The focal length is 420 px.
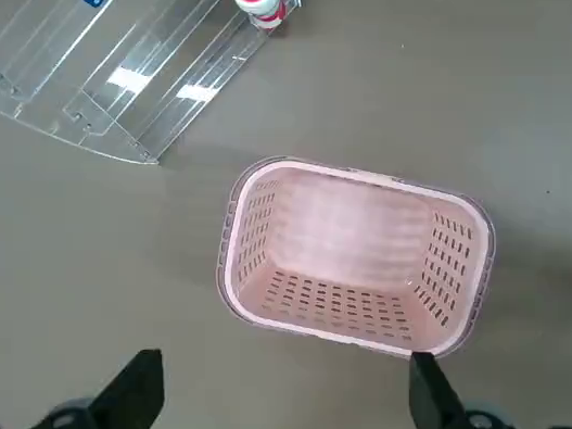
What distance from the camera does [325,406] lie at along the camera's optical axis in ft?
2.250

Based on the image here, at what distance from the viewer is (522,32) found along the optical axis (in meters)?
0.574

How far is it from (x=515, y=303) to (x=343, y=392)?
30.7cm

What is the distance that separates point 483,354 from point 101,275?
0.624m

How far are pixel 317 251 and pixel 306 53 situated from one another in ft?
0.955

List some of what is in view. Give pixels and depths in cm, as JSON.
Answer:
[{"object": "pink basket", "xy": [352, 328], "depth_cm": 51.3}]

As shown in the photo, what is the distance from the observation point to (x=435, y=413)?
10.4 cm

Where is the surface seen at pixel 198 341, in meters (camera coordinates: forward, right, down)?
(0.691, -0.142, 0.207)

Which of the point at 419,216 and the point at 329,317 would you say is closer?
the point at 329,317

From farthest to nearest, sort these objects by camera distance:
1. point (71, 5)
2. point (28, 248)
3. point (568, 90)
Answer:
point (28, 248) → point (71, 5) → point (568, 90)

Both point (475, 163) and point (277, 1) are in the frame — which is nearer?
point (277, 1)

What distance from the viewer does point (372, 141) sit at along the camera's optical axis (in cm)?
61.7

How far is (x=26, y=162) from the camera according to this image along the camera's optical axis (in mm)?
675

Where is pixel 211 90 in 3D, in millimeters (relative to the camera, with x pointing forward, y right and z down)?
(628, -109, -182)

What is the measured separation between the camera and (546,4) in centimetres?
56.6

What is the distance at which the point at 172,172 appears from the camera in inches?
25.78

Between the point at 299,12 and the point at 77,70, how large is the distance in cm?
33.7

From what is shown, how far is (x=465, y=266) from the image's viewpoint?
19.10 inches
